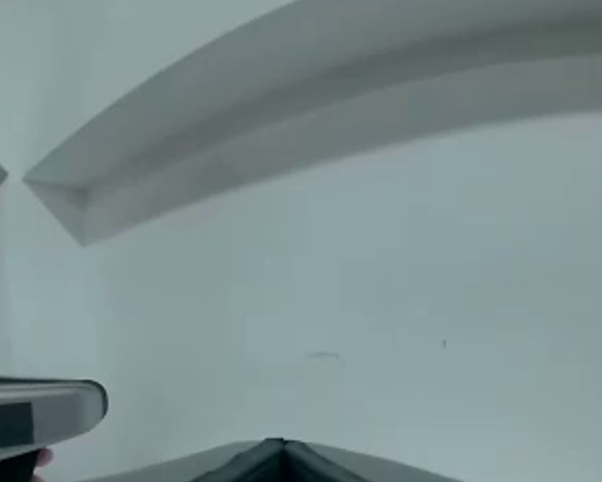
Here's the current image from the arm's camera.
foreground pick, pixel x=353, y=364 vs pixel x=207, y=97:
Pixel x=353, y=364
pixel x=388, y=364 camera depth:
40.0 centimetres
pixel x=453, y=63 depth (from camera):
41.9 centimetres
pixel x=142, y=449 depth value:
54.8 centimetres
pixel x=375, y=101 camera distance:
45.6 centimetres
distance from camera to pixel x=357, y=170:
45.3 centimetres
